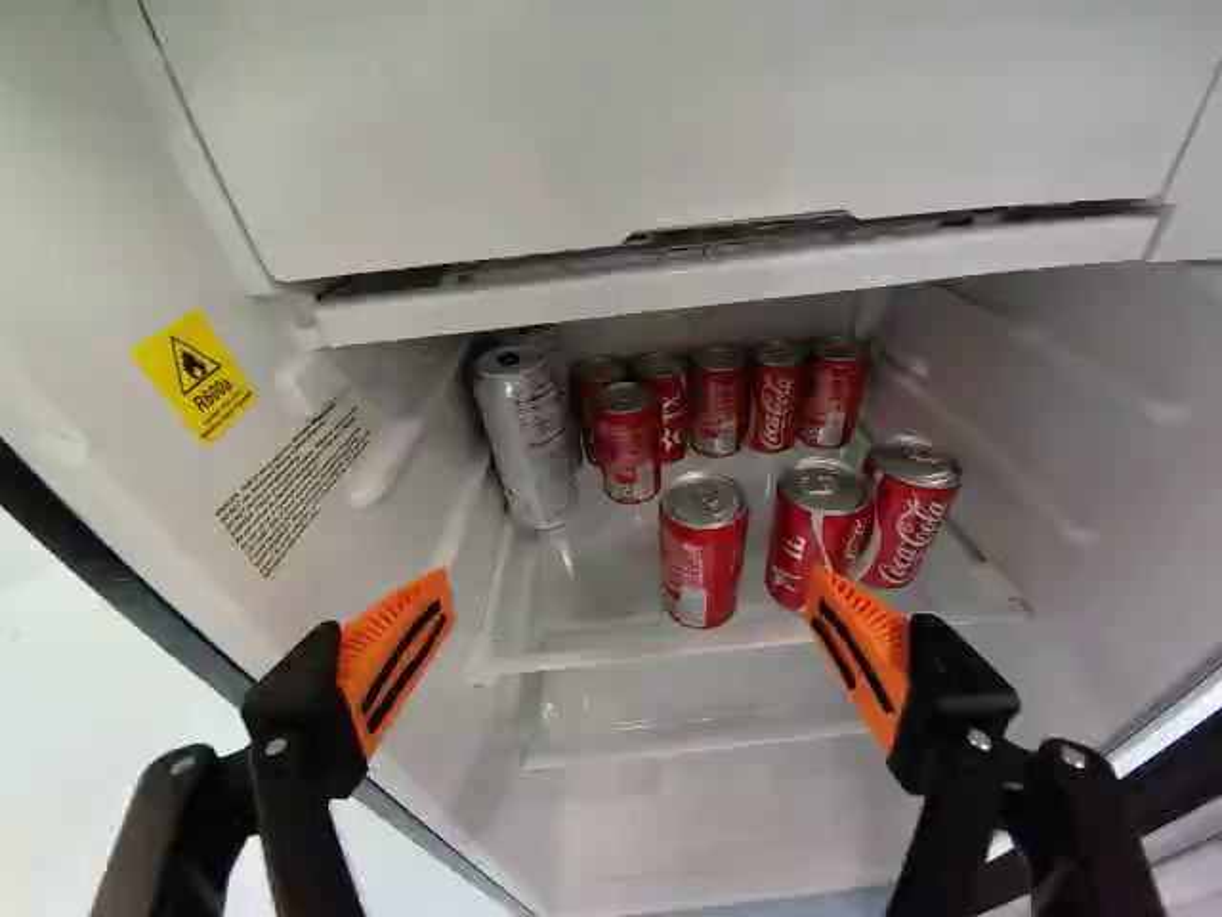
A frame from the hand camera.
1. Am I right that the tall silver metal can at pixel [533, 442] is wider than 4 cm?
Yep.
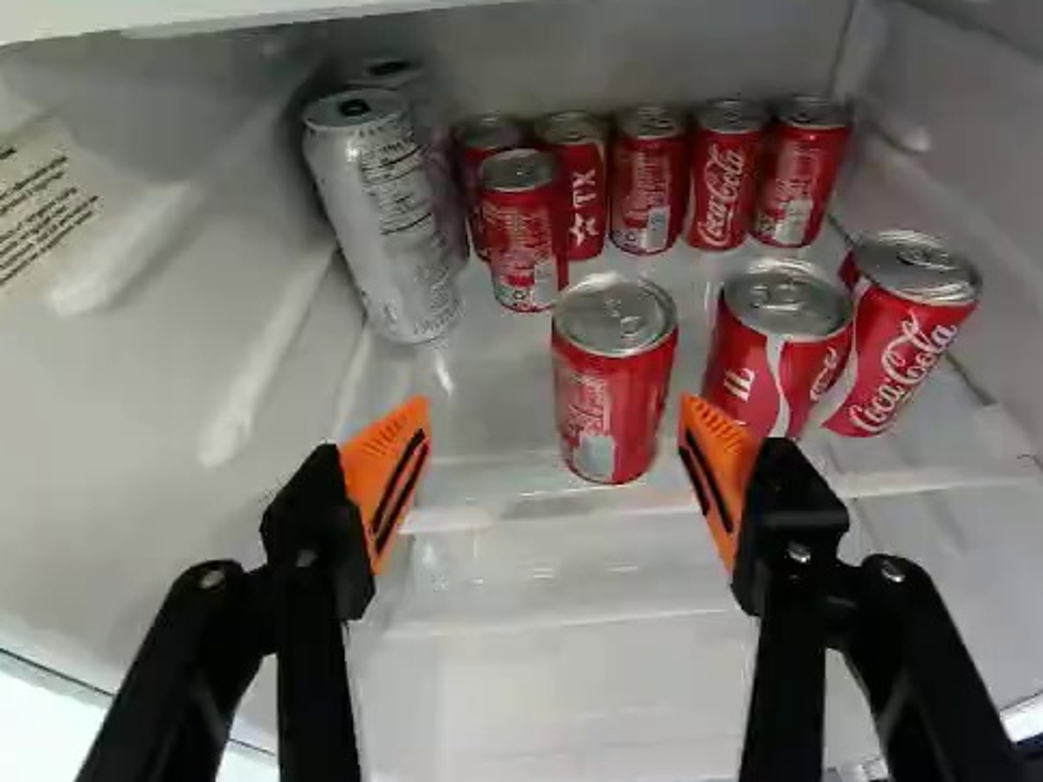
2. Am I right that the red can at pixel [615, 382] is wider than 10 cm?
Nope.
